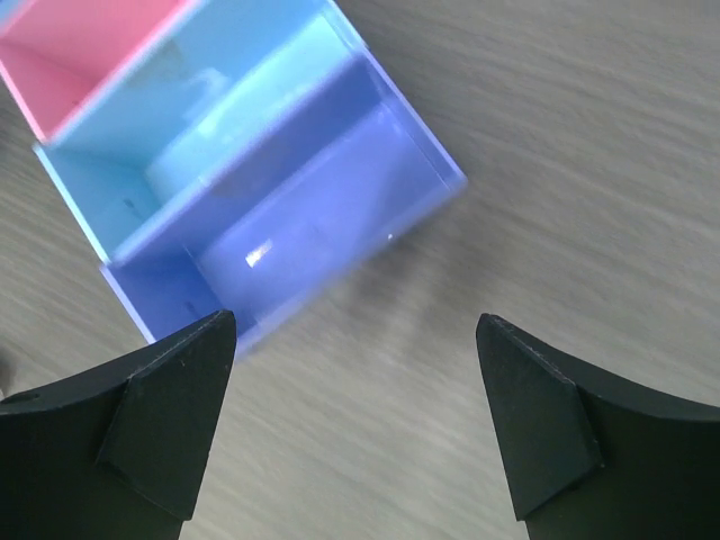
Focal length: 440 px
The estimated distance from the surface at (230, 47) to the surface at (299, 73) is 1.7 in.
The estimated distance from the surface at (108, 249) to the surface at (512, 244) is 8.5 in.
The estimated distance from the surface at (514, 186) to the surface at (327, 361) is 5.9 in.
The depth of the surface at (230, 47) is 10.0 in.
